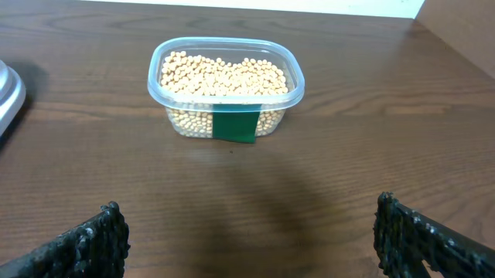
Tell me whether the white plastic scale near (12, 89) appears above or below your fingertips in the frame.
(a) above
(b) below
(a) above
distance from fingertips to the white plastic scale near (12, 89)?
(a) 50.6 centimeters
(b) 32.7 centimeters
(b) 32.7 centimeters
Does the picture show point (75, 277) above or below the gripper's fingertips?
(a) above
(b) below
(b) below
